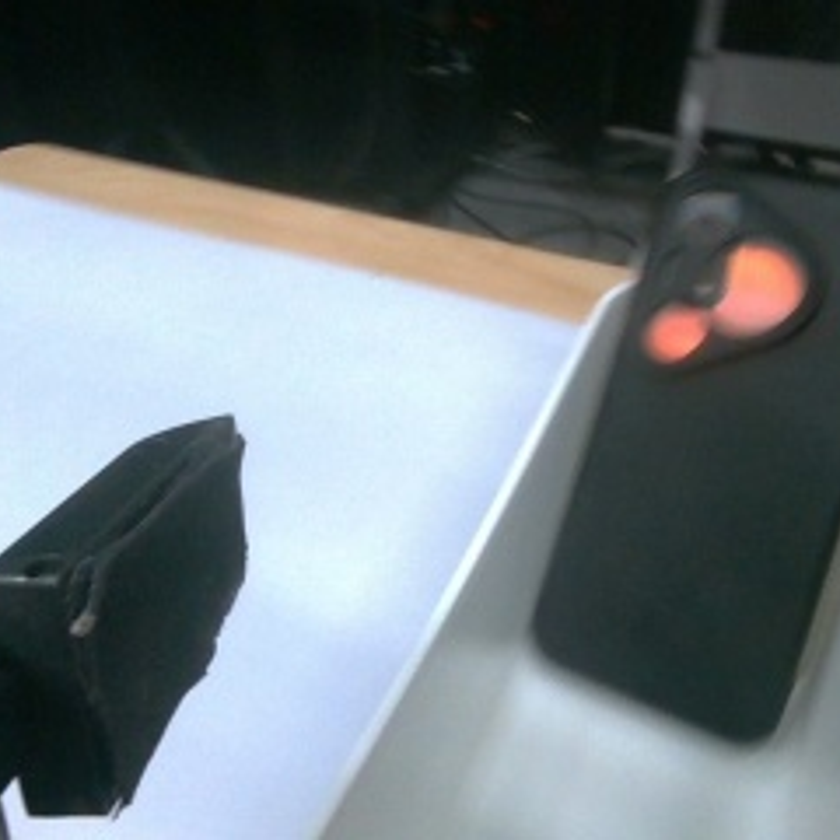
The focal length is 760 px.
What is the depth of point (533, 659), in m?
0.244
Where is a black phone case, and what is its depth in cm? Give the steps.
Pixel: (705, 509)
Edge pixels: (647, 701), (808, 183)
Span in pixels = sqrt((808 - 647)^2 + (701 - 183)^2) = 542 px
Physical span ≈ 15.4 cm
Depth = focal length * physical span / span in pixels = 760 * 15.4 / 542 = 21.6 cm
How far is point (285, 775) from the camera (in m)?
0.225
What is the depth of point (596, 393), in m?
0.235
